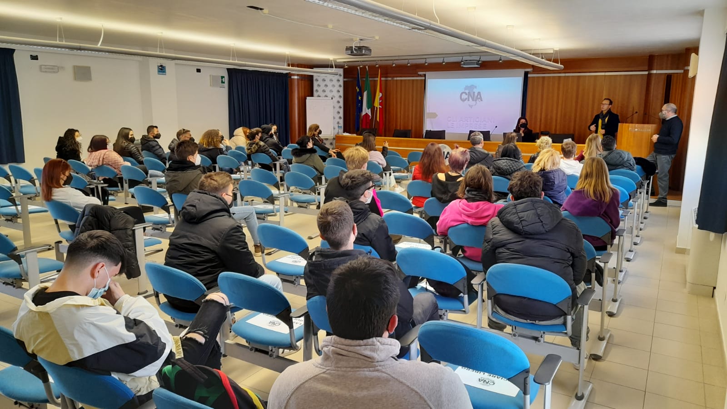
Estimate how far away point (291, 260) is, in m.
4.027
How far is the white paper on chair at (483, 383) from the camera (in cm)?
233.0
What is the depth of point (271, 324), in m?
2.900
